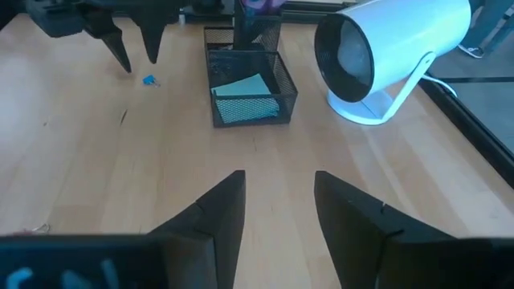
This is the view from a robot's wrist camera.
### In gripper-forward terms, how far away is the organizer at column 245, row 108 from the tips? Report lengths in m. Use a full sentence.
The fingertips would draw level with the organizer at column 245, row 108 after a forward move of 0.223 m.

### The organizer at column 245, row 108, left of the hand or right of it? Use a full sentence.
For alignment with the organizer at column 245, row 108, the direction of travel is left.

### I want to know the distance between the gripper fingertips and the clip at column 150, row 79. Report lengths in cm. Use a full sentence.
Measured from the fingertips, the clip at column 150, row 79 is 34.1 cm away.

